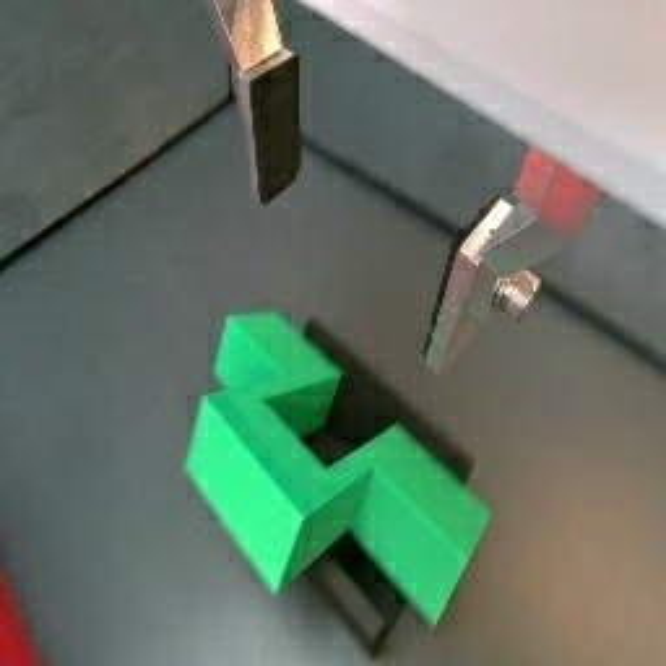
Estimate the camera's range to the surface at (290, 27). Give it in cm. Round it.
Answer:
That's 43 centimetres.
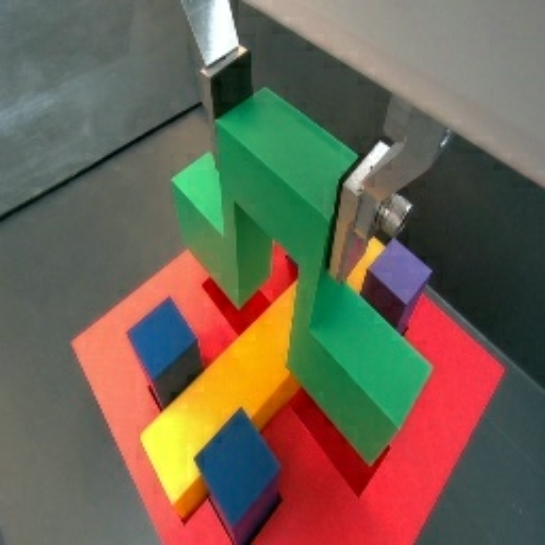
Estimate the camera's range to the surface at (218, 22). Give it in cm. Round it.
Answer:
That's 13 centimetres.
